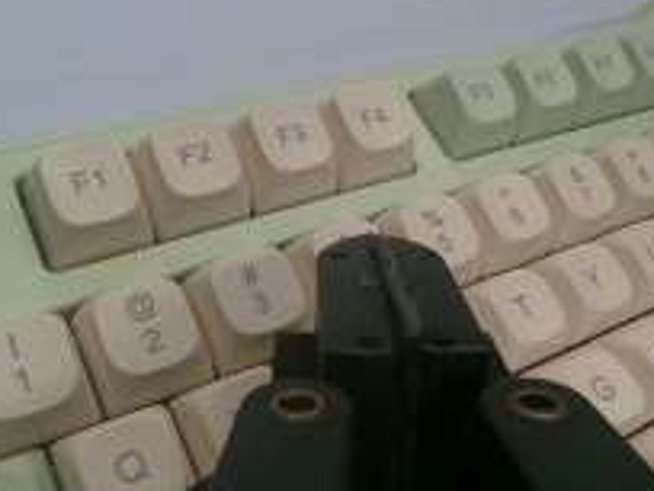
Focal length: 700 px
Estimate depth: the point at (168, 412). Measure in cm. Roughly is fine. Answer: 10 centimeters.
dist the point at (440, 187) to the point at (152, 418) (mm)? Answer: 77 millimeters.
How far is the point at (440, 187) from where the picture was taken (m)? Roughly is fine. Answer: 0.14 meters.
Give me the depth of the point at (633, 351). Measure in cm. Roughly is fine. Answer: 13 centimeters.
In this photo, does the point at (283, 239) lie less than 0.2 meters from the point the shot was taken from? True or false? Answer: True.
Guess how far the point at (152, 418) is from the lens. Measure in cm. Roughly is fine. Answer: 10 centimeters.
